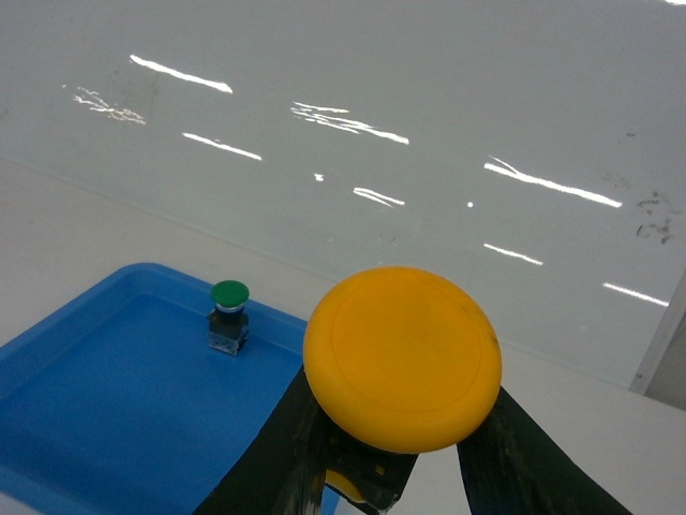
distance from camera to point (496, 200)	56.2 centimetres.
camera depth of point (495, 184)	55.8 centimetres.
point (330, 59) vs point (109, 160) nearer	Point (330, 59).
farther target (point (397, 97), point (170, 413))	Point (397, 97).
point (243, 174) depth from viewpoint	63.5 centimetres.
range point (330, 59) to point (496, 200)	29.1 centimetres.
